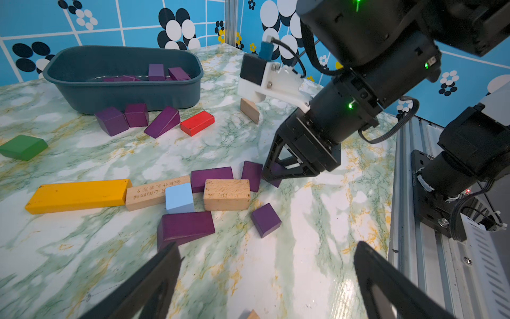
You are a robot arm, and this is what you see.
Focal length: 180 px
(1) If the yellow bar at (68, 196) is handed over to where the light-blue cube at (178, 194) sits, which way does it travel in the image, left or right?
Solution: right
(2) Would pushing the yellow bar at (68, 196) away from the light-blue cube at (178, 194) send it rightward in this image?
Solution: no
